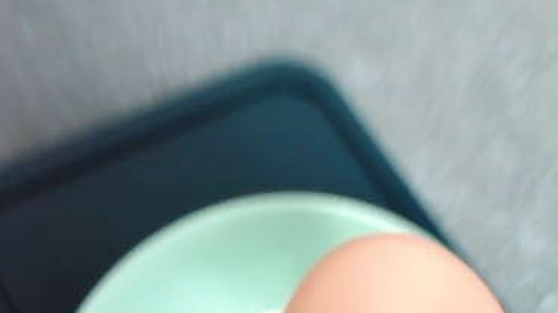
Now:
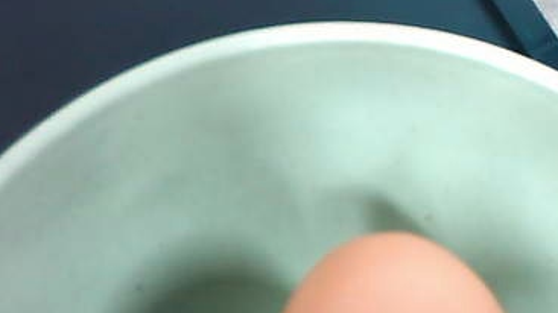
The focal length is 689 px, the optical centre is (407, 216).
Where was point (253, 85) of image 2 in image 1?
[239, 237]
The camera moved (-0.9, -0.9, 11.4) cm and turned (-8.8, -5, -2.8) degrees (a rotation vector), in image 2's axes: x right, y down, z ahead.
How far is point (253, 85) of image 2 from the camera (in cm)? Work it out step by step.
Same point in image 1: (239, 237)
Lens distortion: small
Without the rotation = (239, 237) rotated by (8.8, 5, 2.8) degrees = (302, 125)
Disparity in x = 302 - 253 = 49 px
Pixels from centre = 302 - 407 = -105 px
Depth = (focal length * move right - pixels from centre * move ahead) / disparity = (689 * (-0.9) - (-105) * 11.4) / 49 = (-620.1 - (-1197)) / 49 = 576.9 / 49 = 11.8 cm
